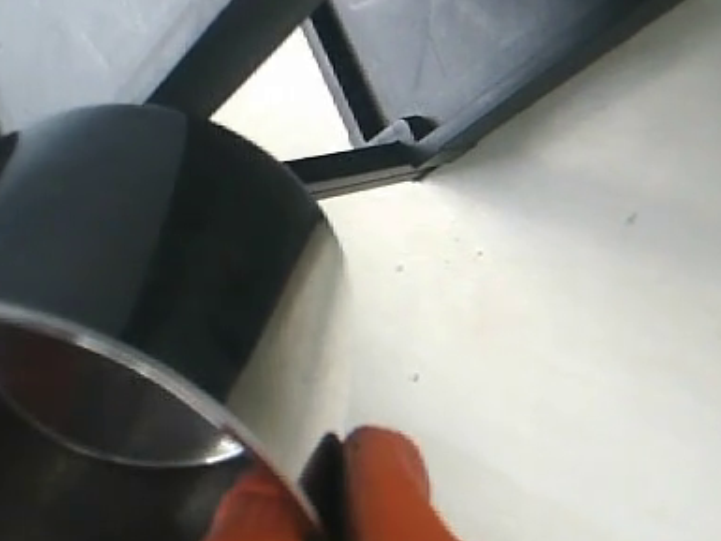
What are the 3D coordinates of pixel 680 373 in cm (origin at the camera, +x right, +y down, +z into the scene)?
(11.1, 3.6, 32.5)

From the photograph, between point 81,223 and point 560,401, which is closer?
point 81,223

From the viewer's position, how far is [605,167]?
1.074 ft

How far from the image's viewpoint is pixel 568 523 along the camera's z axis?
0.380 meters

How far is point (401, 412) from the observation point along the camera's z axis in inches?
17.32

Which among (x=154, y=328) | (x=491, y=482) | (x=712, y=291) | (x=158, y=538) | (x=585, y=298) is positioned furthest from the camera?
(x=491, y=482)

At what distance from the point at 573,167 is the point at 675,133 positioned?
4.1cm

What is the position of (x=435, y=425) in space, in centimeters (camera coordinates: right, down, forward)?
(3.4, 7.1, 42.5)

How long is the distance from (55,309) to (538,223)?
0.287 meters

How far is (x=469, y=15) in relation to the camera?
34.8 cm

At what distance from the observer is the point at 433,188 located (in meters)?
0.392

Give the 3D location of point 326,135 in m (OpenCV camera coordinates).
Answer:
(-0.016, -0.063, 0.427)

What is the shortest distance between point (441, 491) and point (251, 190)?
1.093ft

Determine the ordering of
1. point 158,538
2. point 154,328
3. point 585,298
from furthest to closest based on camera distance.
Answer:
1. point 585,298
2. point 158,538
3. point 154,328

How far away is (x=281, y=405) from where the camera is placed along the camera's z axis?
0.324ft

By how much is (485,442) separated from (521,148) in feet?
0.432

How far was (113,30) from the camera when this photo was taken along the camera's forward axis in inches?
8.85

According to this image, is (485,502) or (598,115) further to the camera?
(485,502)

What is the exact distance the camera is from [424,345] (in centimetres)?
41.7

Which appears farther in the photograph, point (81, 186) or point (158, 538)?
point (158, 538)

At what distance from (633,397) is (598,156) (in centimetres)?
8.9

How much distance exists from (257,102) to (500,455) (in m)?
0.208

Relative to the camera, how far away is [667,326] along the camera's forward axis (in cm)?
32.5
